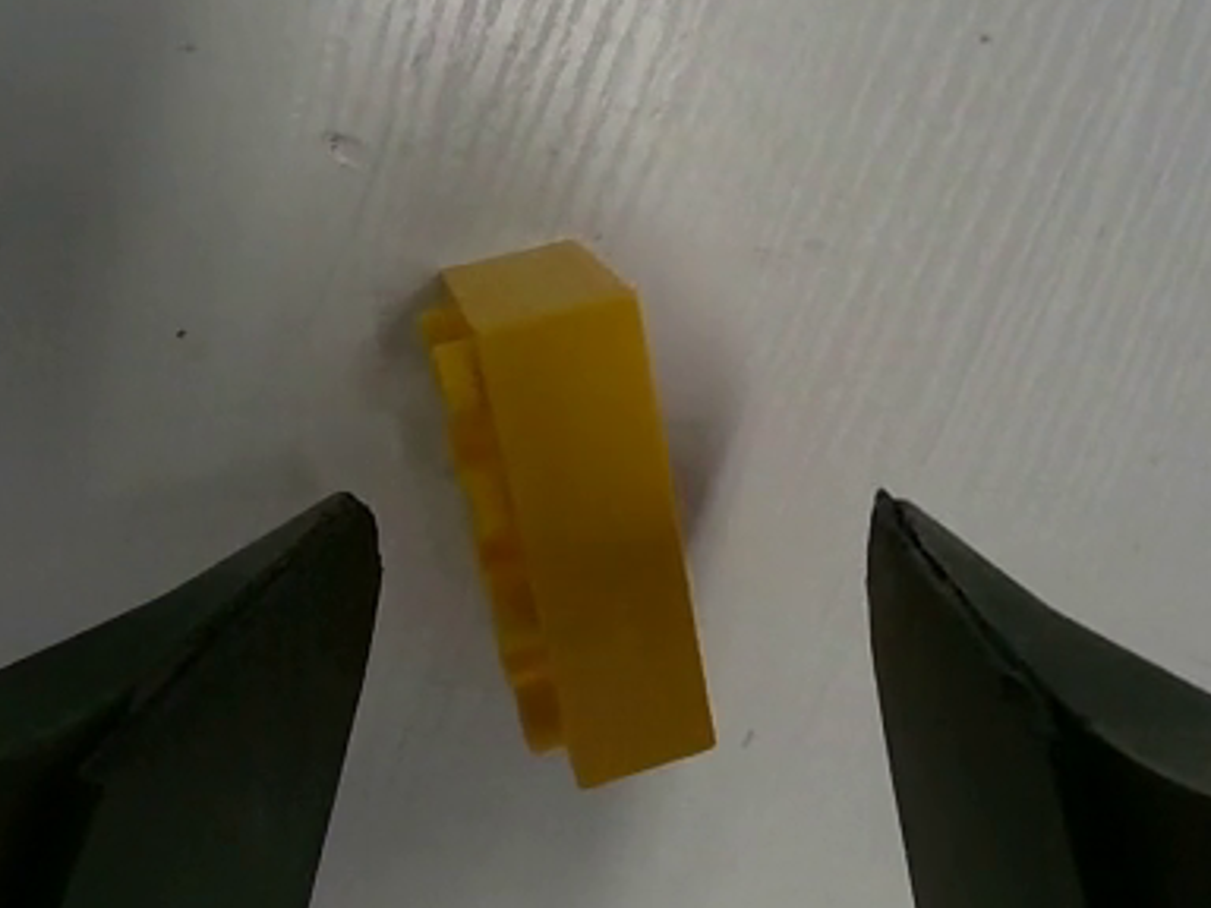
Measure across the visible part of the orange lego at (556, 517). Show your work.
True span ≈ 2.6 cm
Edge pixels: (471, 540), (676, 487)
Span in pixels = sqrt((676 - 471)^2 + (540 - 487)^2) = 212 px
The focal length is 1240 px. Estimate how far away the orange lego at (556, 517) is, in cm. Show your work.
Depth = focal length * true span / span in pixels = 1240 * 2.6 / 212 = 15.2 cm
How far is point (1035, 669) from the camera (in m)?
0.092
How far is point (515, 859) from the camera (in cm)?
19.7
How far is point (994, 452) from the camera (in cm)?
20.0
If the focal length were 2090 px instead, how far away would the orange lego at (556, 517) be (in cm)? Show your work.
Depth = focal length * true span / span in pixels = 2090 * 2.6 / 212 = 25.6 cm
